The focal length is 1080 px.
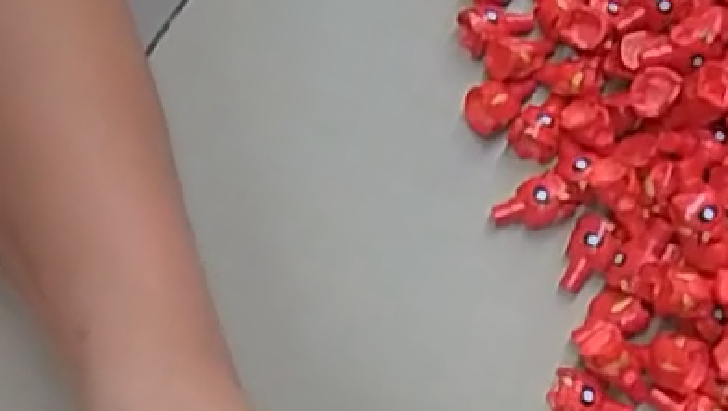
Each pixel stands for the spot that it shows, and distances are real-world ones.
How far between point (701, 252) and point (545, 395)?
0.216 feet

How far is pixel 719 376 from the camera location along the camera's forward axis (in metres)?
0.33

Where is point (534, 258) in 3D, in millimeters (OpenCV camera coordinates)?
(57, 18, 360)

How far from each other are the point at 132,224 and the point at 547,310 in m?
0.14

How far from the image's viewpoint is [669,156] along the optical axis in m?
0.34

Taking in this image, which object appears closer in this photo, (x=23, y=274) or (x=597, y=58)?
(x=23, y=274)

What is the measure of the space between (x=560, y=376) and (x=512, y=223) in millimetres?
55

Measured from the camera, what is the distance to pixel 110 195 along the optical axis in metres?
0.31

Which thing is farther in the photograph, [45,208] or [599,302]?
[599,302]

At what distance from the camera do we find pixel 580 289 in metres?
0.35

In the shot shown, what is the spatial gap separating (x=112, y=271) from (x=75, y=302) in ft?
0.04

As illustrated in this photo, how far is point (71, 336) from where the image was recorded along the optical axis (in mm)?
293

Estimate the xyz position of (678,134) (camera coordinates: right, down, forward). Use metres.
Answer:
(0.100, -0.023, 0.342)

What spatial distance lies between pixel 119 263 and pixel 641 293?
0.516 feet

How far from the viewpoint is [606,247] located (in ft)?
1.13

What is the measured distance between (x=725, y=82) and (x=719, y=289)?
6.7cm

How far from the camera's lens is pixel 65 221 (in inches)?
11.99

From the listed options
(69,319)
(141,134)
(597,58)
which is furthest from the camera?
(597,58)

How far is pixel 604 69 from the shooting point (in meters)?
0.36

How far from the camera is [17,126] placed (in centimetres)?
31.1

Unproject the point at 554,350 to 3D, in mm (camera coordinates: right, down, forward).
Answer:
(61, 46, 346)

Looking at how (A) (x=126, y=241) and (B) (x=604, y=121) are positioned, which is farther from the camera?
(B) (x=604, y=121)

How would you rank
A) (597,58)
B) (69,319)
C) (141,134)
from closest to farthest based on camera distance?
(69,319)
(141,134)
(597,58)
